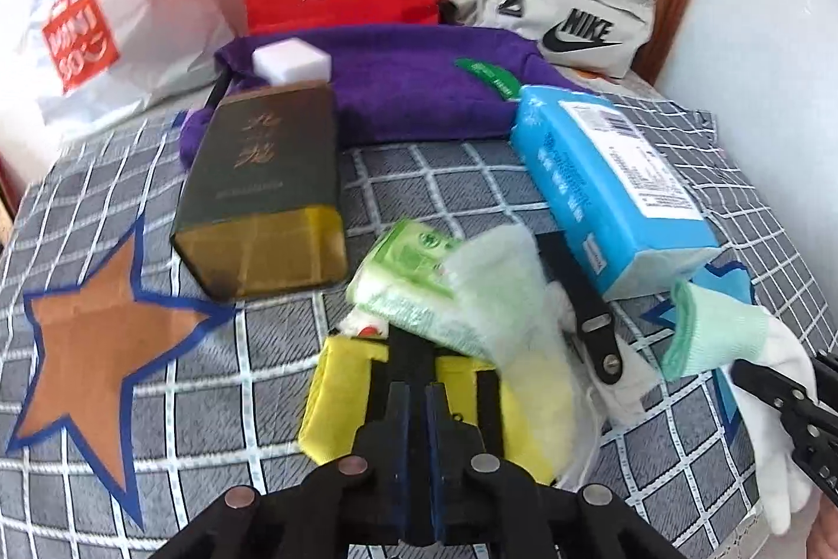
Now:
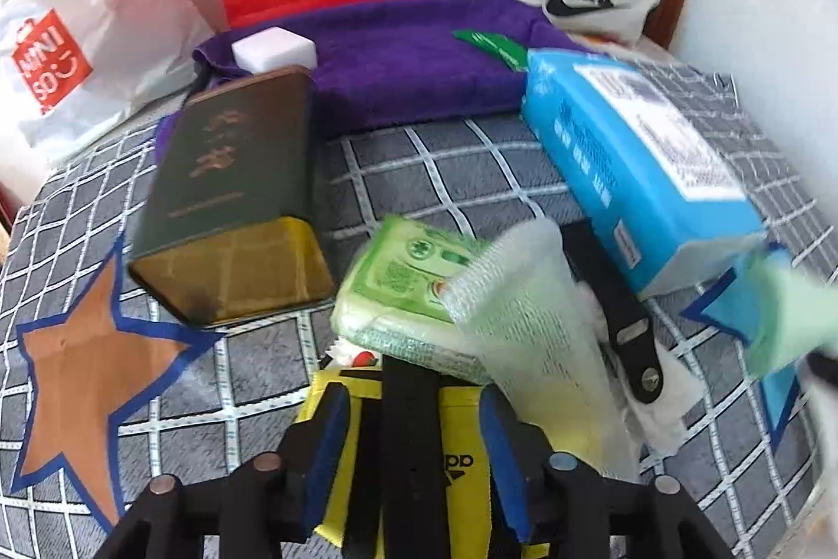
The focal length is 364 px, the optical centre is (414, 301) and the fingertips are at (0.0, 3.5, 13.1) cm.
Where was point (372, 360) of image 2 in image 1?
[377, 331]
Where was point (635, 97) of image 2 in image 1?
[611, 130]
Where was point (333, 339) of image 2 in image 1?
[345, 312]
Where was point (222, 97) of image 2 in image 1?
[256, 100]
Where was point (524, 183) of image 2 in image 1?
[509, 200]
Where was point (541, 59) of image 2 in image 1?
[531, 93]
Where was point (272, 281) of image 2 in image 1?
[290, 266]
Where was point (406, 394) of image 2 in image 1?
[407, 362]
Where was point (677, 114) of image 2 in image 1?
[648, 147]
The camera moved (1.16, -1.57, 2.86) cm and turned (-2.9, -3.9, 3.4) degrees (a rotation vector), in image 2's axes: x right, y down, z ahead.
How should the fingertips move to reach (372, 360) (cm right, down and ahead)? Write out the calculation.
In image 1: (377, 331)
Lens distortion: small
With the camera's turn undone = (377, 331) rotated by (2.9, 3.9, -3.4) degrees = (403, 314)
Disparity in y = 314 − 360 = -46 px
Pixels from centre = 314 − 301 = 13 px
Depth = (focal length × move down − pixels from centre × move ahead) ÷ disparity = (364 × (-1.57) − 13 × 2.86) ÷ (-46) = (-571.48 − 37.18) ÷ (-46) = -608.66 ÷ (-46) = 13.2 cm
Right of the camera = (x − centre x) × depth ÷ focal length = (372 − 414) × 13.2 ÷ 364 = -1.5 cm
Down from the camera = (y − centre y) × depth ÷ focal length = (360 − 301) × 13.2 ÷ 364 = 2.1 cm
Offset = (right, down, depth) − fingertips = (-1.5, 2.1, 13.2) − (0.0, 3.5, 13.1) = (-1.5, -1.4, 0.1) cm
Between the fingers? maybe
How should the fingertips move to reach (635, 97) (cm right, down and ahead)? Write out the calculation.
In image 1: (611, 130)
Lens distortion: too large to triangulate
Estimated depth ≈ 15.7 cm
Right of the camera ≈ 12.8 cm
Down from the camera ≈ -11.9 cm
Offset = (right, down, depth) − fingertips = (12.8, -11.9, 15.7) − (0.0, 3.5, 13.1) = (12.8, -15.4, 2.6) cm
Between the fingers? no
